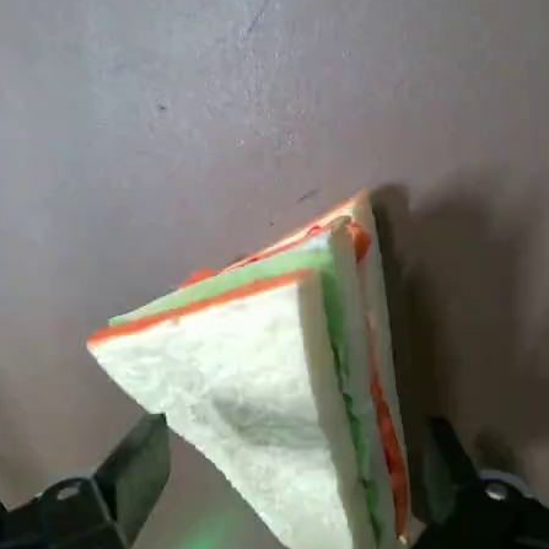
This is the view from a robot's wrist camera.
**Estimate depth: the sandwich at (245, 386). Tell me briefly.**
13.8 centimeters.

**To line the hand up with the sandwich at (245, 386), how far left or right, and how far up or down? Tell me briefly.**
Just 1.5 centimeters to the left and 1.9 centimeters up.

